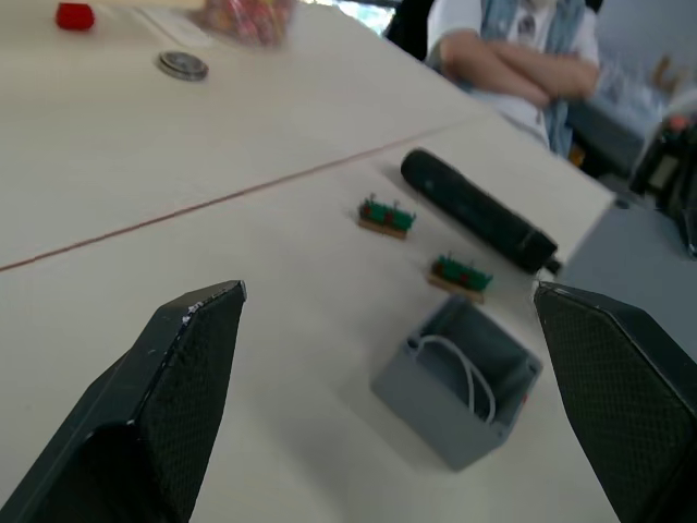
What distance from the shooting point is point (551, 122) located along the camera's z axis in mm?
1005

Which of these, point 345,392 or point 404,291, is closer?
point 345,392

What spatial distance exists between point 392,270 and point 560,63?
0.871 metres

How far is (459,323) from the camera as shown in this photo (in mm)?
274

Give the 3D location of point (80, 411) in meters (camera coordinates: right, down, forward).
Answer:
(-0.036, 0.020, 0.057)

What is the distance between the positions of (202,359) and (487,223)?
36.4 cm

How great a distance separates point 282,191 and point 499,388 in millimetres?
231

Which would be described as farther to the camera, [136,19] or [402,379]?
[136,19]

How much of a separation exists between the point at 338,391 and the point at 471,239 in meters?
0.236

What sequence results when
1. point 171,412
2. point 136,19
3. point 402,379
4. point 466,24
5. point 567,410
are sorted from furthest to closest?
point 466,24 > point 136,19 > point 402,379 > point 567,410 > point 171,412

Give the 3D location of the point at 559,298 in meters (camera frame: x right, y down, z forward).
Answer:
(0.044, 0.008, 0.091)

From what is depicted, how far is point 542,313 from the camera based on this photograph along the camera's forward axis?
0.326 feet

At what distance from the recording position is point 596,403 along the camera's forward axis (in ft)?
0.250

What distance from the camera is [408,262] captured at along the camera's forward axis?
367 millimetres

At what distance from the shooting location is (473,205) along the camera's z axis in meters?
0.406

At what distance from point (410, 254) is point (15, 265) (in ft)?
0.906

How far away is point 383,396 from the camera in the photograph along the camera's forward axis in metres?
0.253

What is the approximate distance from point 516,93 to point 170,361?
1072mm

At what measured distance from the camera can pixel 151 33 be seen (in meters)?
0.491

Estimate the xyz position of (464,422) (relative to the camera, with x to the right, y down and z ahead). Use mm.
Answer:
(59, 82, 221)

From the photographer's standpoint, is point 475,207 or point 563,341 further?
point 475,207

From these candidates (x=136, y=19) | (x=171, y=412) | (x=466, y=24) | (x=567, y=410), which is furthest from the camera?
(x=466, y=24)

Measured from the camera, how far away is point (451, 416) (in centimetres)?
22.6
